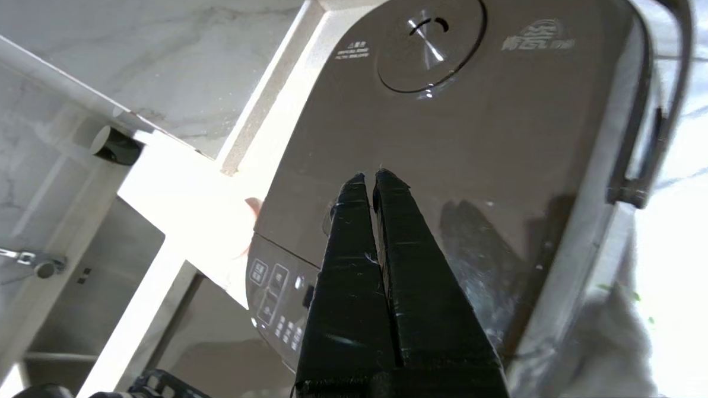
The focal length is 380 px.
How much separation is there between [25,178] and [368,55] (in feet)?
3.732

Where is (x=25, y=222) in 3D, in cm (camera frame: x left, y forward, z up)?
(89.0, 102.2, -6.3)

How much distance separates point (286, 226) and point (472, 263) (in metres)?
0.154

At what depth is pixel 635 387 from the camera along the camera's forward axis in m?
0.307

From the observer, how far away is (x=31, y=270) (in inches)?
40.73

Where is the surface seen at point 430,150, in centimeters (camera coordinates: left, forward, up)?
(-4.7, 24.1, 3.0)

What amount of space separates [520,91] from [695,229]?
231mm

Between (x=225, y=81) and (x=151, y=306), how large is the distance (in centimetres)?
45.9

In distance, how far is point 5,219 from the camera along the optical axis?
0.992 m

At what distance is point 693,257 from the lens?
0.315m

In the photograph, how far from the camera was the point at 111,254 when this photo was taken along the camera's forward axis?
116.1 cm

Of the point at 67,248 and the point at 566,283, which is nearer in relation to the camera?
the point at 566,283

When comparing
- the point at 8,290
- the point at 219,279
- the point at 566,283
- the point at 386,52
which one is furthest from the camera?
the point at 8,290

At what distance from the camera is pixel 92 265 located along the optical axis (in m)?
1.128

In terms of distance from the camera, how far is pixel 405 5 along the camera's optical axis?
29.8 centimetres

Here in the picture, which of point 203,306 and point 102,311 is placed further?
point 102,311

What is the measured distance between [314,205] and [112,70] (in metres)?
0.493

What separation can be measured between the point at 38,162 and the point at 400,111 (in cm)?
117.3

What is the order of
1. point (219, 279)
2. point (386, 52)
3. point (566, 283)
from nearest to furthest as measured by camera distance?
point (566, 283), point (386, 52), point (219, 279)

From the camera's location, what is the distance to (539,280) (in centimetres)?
18.6

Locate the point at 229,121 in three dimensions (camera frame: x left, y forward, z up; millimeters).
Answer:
(240, 739, 149)

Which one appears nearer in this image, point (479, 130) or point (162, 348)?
point (479, 130)

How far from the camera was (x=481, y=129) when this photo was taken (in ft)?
0.736
